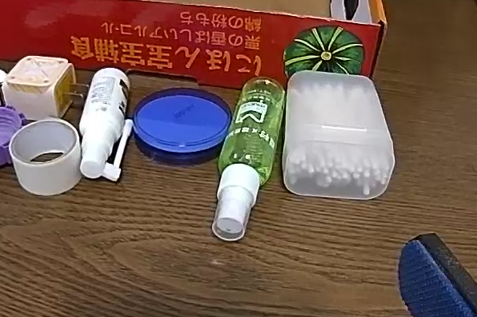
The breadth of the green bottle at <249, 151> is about 3.2 cm.
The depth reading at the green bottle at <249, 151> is 28.0 cm.
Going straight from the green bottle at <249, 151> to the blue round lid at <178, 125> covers 6.0 cm.
